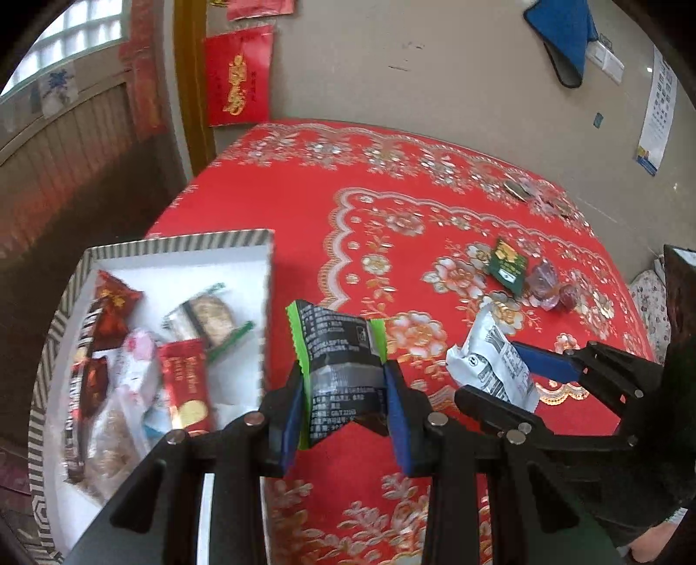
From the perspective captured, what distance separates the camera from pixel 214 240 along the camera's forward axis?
0.215 m

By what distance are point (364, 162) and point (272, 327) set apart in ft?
1.054

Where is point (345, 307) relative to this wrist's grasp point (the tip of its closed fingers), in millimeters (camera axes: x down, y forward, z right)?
(-28, 97, 1)

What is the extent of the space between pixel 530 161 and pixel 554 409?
2.167 ft

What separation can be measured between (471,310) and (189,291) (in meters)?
0.268

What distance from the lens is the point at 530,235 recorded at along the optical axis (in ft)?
1.122

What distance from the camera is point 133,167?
0.377 meters

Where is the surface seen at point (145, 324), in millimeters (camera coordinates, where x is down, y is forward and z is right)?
(23, 190, -178)

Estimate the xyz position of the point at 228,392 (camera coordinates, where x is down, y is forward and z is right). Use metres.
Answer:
(0.067, 0.170, -0.083)

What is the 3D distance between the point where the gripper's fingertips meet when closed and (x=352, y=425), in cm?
6.7

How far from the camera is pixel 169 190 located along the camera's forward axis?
1.752ft

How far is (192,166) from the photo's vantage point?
0.551 m

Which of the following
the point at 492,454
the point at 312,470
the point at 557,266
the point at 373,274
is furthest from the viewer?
the point at 557,266

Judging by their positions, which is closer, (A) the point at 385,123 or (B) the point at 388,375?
(B) the point at 388,375

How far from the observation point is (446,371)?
0.658 ft

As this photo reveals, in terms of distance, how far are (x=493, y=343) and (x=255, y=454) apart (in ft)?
0.463

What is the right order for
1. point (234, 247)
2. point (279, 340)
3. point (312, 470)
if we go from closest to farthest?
1. point (312, 470)
2. point (279, 340)
3. point (234, 247)

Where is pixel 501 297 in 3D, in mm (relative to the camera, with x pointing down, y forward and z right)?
(-2, 256, 172)

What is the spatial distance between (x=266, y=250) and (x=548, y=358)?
0.793 ft

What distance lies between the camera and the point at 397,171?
0.387m

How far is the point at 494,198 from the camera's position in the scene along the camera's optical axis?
39.0cm

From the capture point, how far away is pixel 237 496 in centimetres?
4.6

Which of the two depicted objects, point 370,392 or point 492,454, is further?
point 370,392

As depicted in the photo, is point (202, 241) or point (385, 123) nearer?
point (202, 241)

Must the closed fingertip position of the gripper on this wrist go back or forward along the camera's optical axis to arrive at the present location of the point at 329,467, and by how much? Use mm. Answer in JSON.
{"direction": "forward", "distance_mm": 21}

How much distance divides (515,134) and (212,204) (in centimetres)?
69.5

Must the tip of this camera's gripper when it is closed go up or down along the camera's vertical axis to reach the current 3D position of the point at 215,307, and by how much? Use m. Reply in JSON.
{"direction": "up", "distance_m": 0.029}
